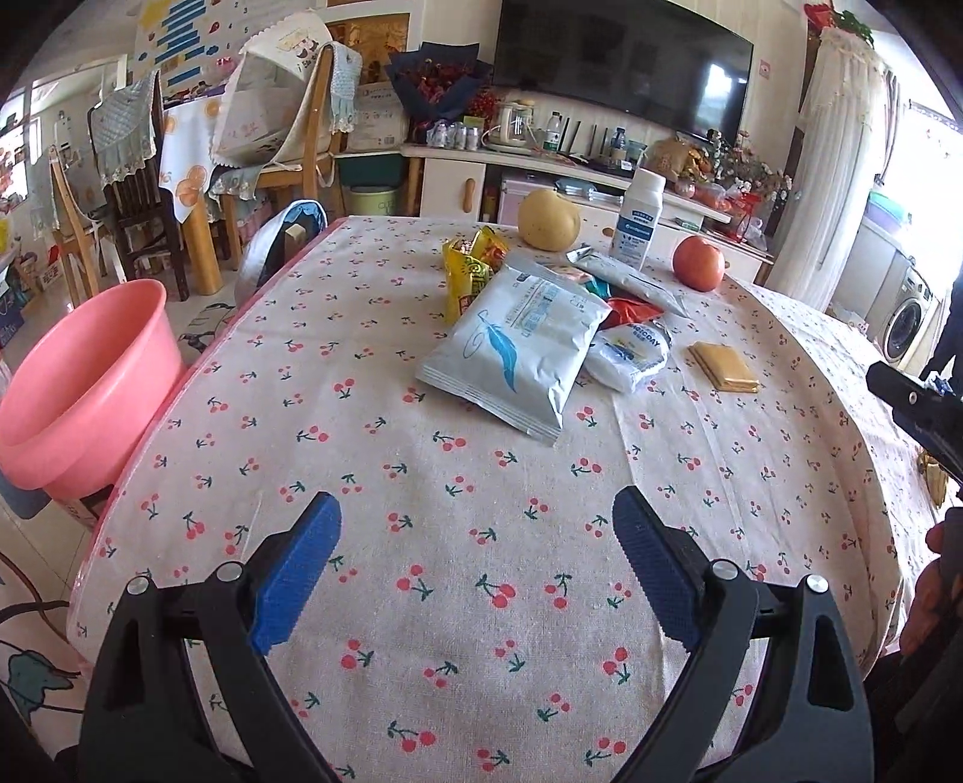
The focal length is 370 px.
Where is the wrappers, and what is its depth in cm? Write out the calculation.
Location: (518, 344)
Endpoints: (465, 310), (580, 368)
Apparent size = √((580 − 465)² + (368 − 310)²) = 129 px
True size ≈ 8.4 cm
Distance from the camera = focal length × true size / apparent size = 370 × 8.4 / 129 = 24.1 cm
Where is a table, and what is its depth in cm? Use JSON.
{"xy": [422, 603], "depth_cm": 13.8}
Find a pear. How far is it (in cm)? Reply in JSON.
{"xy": [549, 218], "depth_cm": 40.2}
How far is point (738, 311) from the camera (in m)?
0.400
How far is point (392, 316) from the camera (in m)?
0.291
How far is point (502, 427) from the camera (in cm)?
21.7
